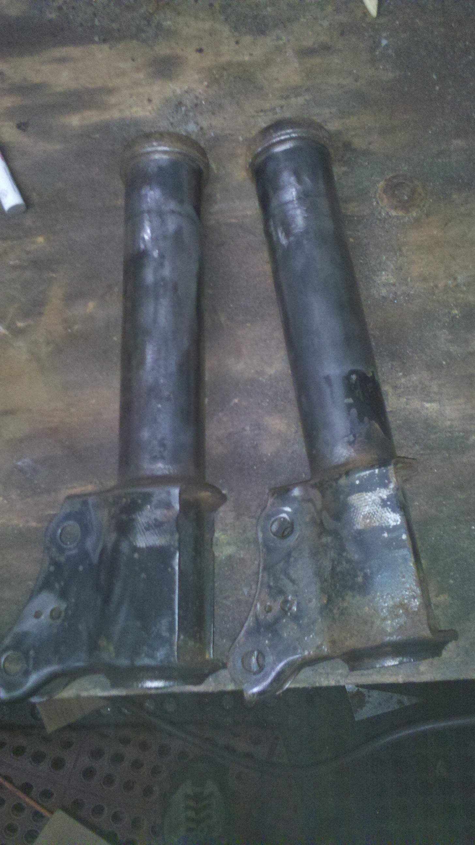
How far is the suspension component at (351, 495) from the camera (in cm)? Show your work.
Edge pixels: (264, 129), (402, 663)
Physical span ≈ 34.2 cm
Span in the image = √((402 − 264)² + (663 − 129)²) = 552 px
Focal length ≈ 670 px
Depth = focal length × physical span / span in the image = 670 × 34.2 / 552 = 41.5 cm
